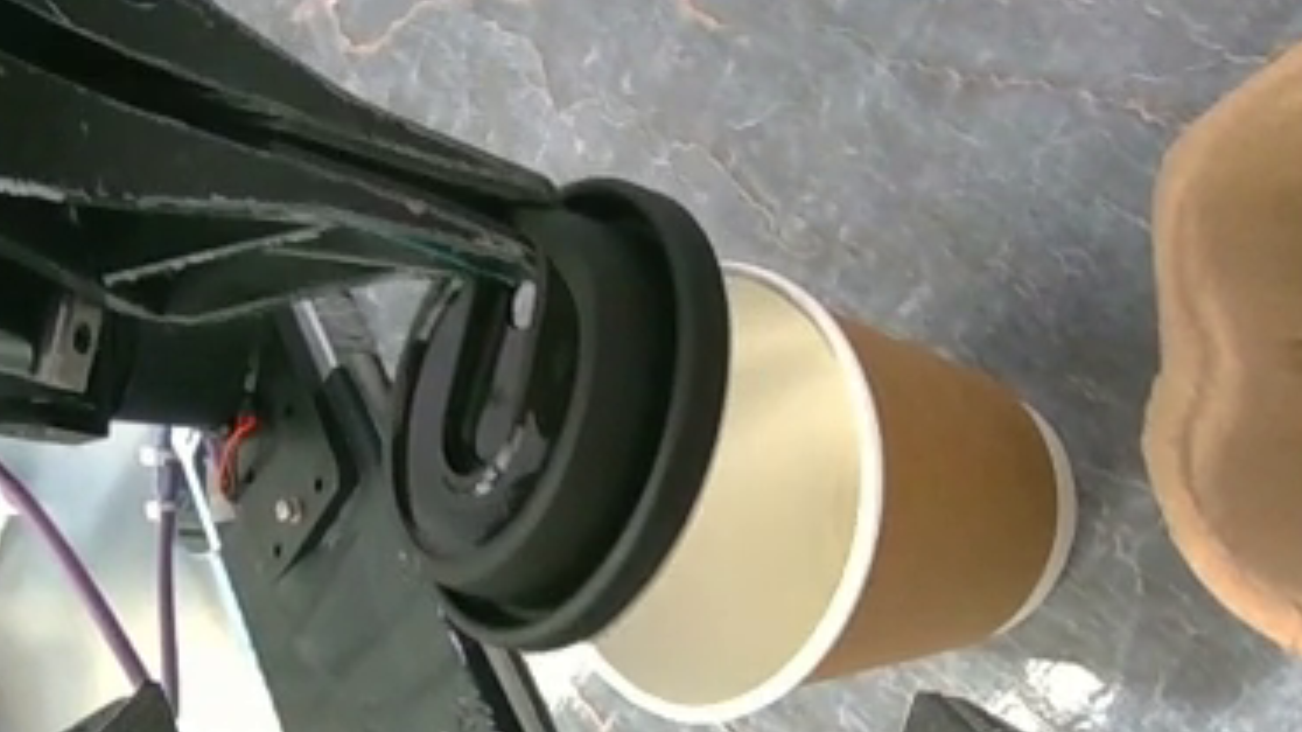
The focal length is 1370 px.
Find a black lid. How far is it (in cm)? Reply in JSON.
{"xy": [558, 404], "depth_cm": 23.1}
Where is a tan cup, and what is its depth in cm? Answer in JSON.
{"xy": [887, 509], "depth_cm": 23.6}
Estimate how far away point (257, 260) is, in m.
0.25
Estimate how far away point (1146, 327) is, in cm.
29.2
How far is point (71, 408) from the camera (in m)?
0.52
